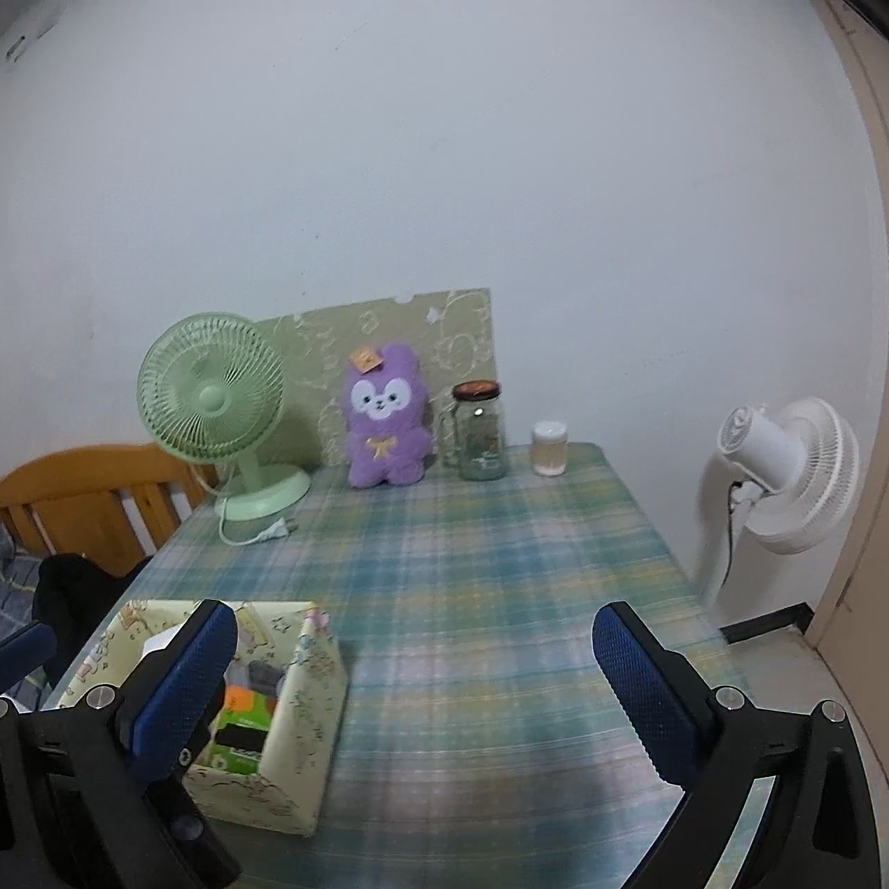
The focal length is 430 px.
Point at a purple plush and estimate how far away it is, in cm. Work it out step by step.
Pixel: (383, 402)
Edge pixels: (346, 419), (423, 411)
Apparent span = sqrt((423 - 346)^2 + (419 - 411)^2) = 77 px
Physical span: about 12.0 cm
Distance = focal length * physical span / apparent span = 430 * 12.0 / 77 = 67.0 cm
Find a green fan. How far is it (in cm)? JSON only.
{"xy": [208, 380], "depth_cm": 50.7}
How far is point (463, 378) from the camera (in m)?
0.700
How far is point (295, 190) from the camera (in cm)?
56.4
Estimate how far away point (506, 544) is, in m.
0.498
